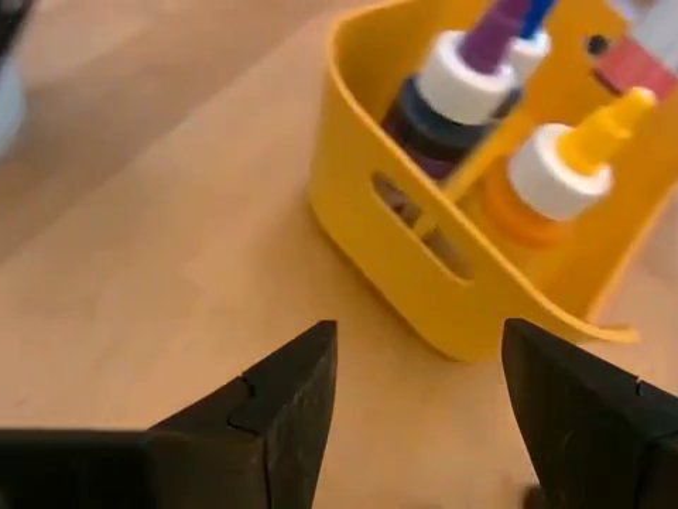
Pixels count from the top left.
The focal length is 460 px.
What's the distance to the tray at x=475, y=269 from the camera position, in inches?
5.9in.
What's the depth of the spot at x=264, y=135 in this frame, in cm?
22.5cm.
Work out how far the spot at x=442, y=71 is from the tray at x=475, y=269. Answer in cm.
7.2cm.
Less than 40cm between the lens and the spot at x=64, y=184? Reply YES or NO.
YES.
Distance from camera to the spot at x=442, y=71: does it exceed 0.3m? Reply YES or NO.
NO.
